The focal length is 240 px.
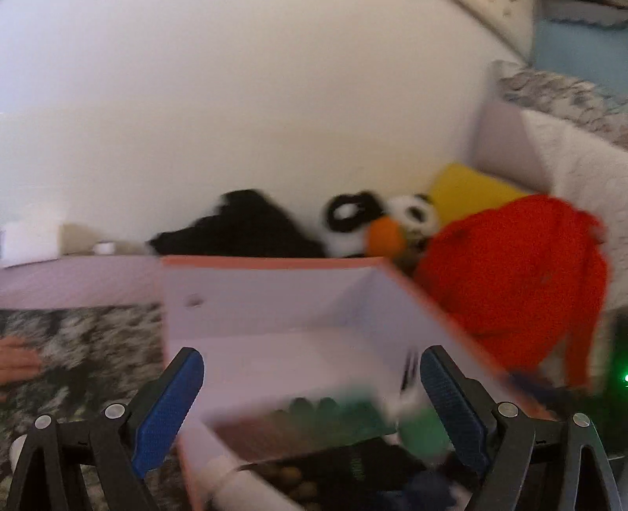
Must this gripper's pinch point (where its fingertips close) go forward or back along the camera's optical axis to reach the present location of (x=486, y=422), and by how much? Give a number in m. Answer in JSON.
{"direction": "back", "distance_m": 0.081}

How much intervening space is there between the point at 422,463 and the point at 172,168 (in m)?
0.64

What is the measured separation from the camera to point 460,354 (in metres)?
0.26

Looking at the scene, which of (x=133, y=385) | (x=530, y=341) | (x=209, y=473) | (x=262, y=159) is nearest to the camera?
(x=209, y=473)

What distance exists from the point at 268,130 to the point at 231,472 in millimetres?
576

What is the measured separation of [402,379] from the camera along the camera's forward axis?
1.076 feet

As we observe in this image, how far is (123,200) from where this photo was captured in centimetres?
45.0

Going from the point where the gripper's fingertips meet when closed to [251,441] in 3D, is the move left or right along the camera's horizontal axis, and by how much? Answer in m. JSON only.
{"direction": "left", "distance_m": 0.059}

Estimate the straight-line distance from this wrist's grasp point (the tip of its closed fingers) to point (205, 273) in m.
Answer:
0.19

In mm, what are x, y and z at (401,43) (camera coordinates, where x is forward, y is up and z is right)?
(480, 559, 234)

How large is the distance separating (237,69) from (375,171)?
1.392ft

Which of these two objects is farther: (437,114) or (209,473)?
(437,114)

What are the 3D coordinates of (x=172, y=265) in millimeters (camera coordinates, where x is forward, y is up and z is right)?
(257, -5, -149)

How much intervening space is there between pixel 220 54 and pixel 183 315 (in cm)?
49.4

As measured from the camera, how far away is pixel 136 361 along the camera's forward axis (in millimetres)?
249

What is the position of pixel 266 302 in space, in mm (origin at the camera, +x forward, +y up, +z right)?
(328, -52, -56)

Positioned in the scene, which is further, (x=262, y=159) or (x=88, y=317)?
(x=262, y=159)

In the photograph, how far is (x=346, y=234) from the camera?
568 mm

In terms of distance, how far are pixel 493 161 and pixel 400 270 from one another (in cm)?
52.8

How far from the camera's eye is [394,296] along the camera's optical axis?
13.98 inches

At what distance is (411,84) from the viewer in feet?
1.81

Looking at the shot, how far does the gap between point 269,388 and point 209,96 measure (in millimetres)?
527

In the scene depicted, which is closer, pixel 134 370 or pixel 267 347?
pixel 134 370

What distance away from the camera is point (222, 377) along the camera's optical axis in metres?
0.28

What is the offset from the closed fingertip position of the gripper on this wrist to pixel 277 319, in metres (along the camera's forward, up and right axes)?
(0.219, -0.044, -0.045)

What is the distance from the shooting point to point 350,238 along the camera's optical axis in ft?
1.86

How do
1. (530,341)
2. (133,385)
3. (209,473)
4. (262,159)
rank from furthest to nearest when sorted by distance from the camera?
(262,159) > (530,341) > (133,385) > (209,473)
